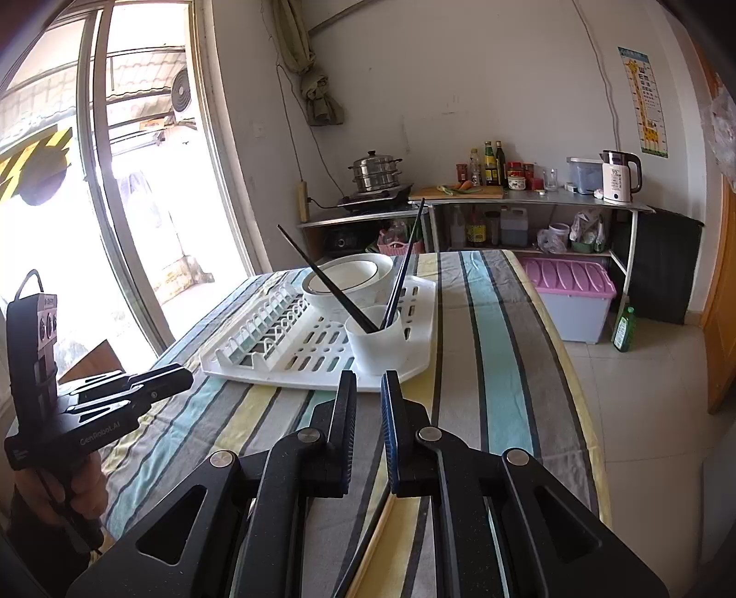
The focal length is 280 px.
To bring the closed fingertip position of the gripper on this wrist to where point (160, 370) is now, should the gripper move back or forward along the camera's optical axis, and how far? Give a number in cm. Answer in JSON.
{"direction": "forward", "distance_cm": 5.4}

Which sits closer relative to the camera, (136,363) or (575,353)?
(136,363)

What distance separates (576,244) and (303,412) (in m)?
1.537

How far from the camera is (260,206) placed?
4.161 ft

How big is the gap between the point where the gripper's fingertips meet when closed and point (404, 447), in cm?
5.5

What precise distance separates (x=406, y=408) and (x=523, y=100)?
1.708m

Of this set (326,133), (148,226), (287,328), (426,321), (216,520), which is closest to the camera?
(216,520)

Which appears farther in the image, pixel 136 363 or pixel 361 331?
pixel 136 363

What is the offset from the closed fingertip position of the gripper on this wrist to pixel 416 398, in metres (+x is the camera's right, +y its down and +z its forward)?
(0.055, 0.064, 0.173)

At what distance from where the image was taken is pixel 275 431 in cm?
29.5

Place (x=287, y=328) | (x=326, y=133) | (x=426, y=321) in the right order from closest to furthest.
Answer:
(x=426, y=321) < (x=287, y=328) < (x=326, y=133)

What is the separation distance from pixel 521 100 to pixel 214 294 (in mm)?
3290

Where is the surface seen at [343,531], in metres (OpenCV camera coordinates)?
(-0.018, 0.186, 0.182)

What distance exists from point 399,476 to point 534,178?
1606 mm

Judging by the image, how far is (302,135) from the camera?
142.0cm

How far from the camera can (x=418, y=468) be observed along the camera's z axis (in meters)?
0.069

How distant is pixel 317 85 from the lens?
1.309m

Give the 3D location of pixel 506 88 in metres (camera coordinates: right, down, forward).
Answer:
(0.763, -1.197, 1.040)

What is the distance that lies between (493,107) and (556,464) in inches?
64.98

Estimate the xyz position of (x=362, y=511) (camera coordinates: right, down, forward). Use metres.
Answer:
(-0.003, 0.173, 0.198)

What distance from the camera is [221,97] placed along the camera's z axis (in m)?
0.942

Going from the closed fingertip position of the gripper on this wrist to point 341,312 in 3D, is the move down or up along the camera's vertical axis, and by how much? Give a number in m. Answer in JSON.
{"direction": "up", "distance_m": 0.032}

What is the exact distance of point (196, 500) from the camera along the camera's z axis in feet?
0.171

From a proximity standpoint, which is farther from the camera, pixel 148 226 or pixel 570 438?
pixel 148 226

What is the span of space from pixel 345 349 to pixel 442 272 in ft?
0.928

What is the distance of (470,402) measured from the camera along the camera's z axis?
0.279 meters

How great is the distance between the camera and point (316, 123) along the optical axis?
150.2cm
